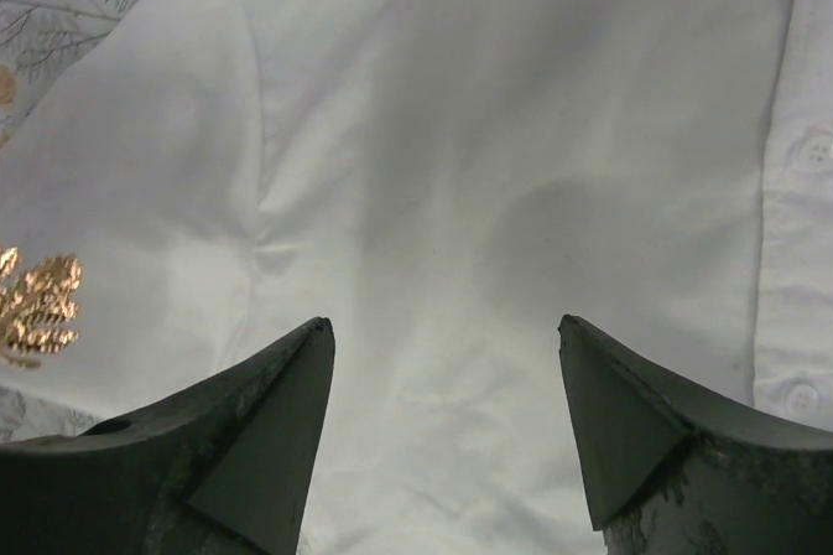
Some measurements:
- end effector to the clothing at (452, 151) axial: 2.9 inches
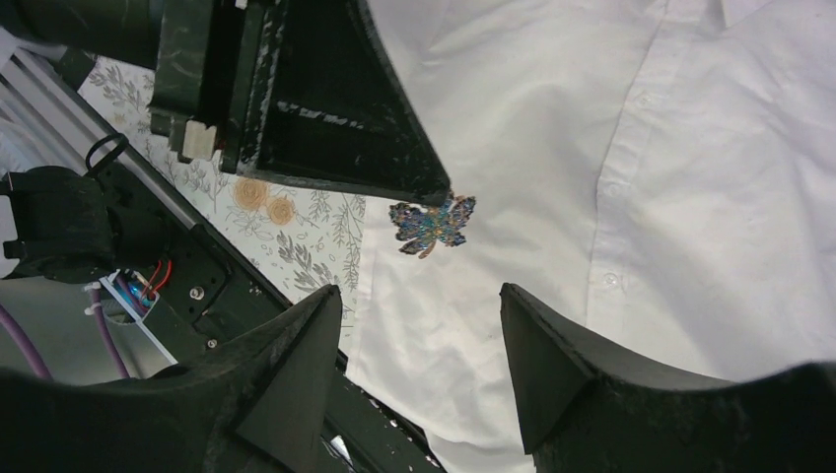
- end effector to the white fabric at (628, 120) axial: 8.8 inches
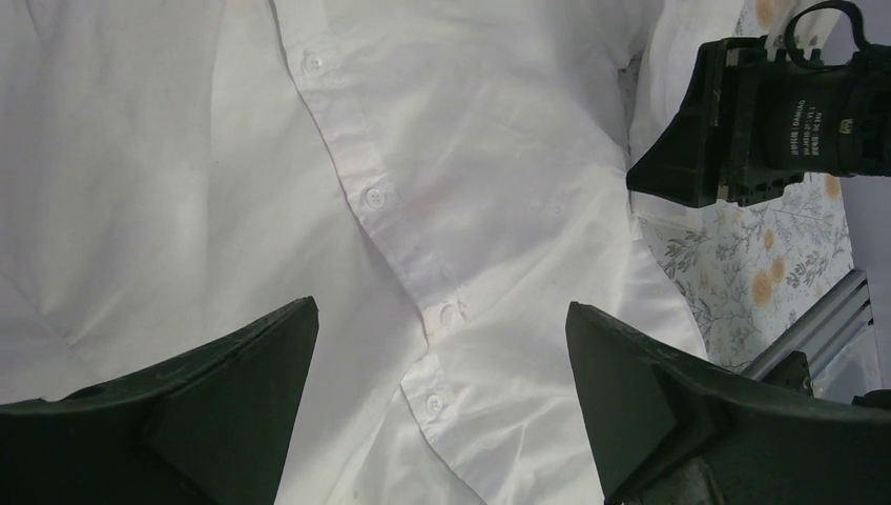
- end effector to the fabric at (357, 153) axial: 5.2 inches
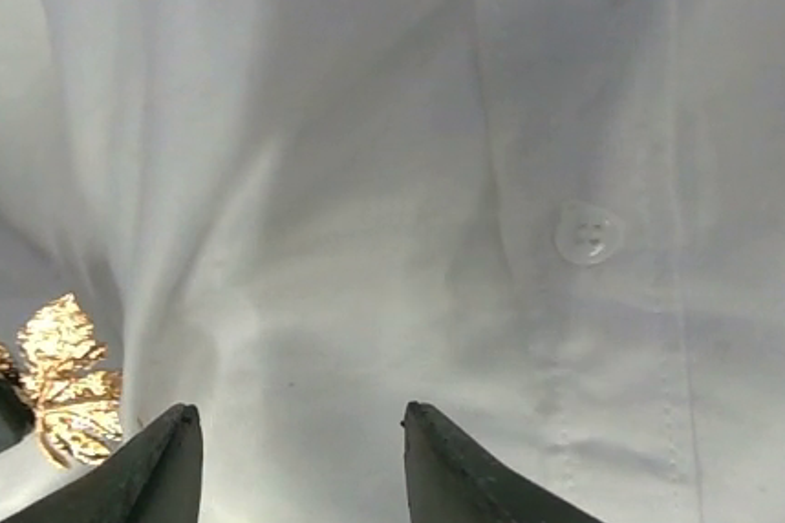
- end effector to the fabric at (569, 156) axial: 1.0 inches
